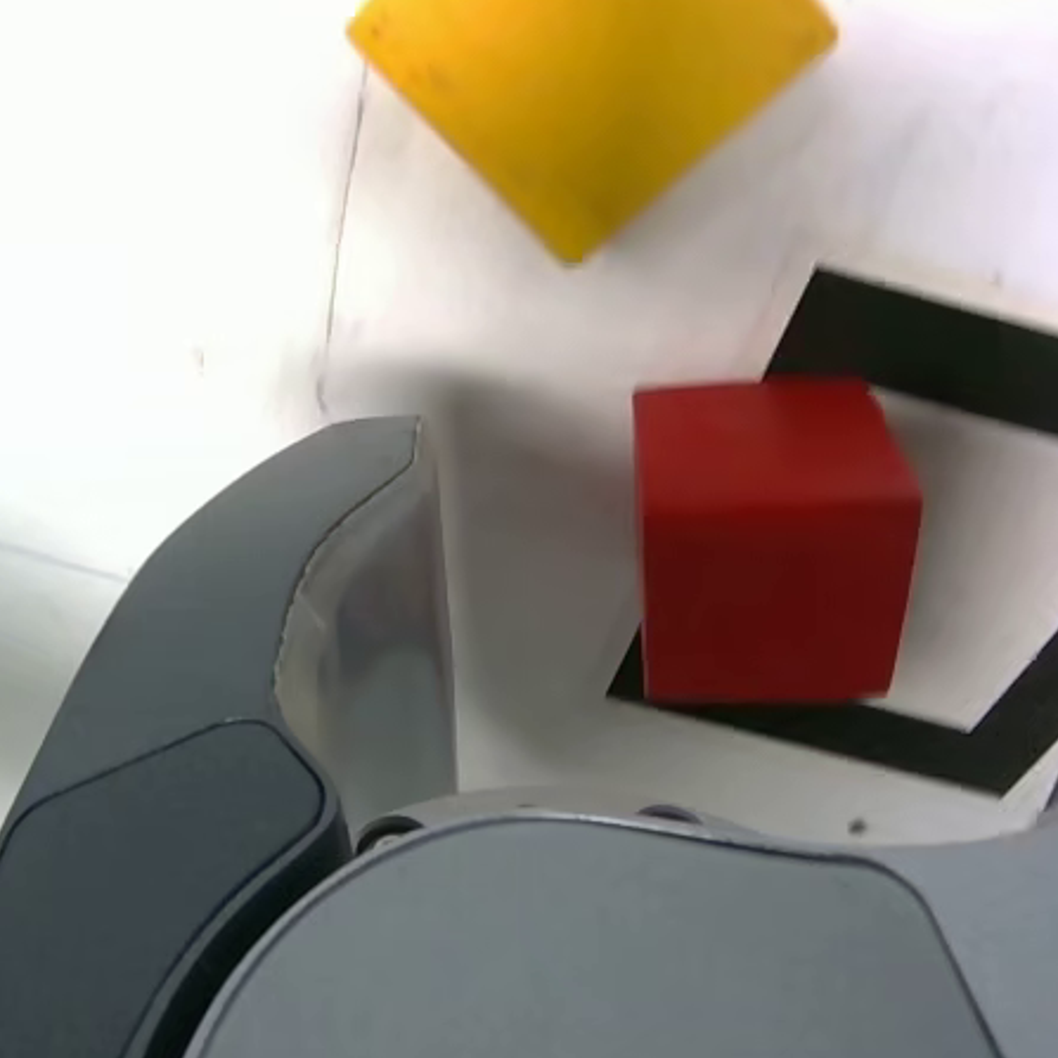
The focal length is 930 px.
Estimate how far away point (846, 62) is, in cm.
13.6
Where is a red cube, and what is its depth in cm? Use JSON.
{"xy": [775, 486], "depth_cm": 13.8}
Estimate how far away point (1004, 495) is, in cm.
17.2
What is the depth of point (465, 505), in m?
0.190
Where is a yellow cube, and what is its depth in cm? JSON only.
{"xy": [581, 69], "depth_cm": 10.5}
